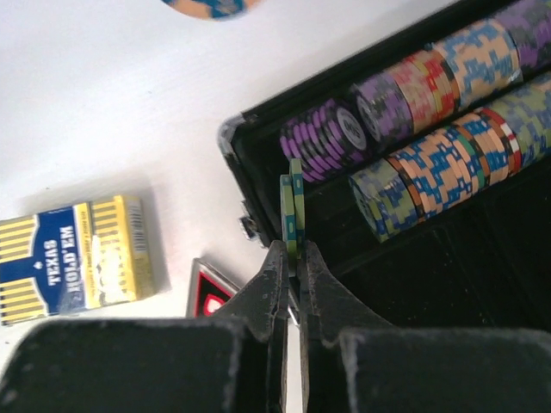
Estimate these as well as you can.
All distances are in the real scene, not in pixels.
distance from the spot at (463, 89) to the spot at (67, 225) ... 0.243 metres
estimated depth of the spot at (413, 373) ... 0.030 metres
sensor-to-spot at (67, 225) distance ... 0.239 metres
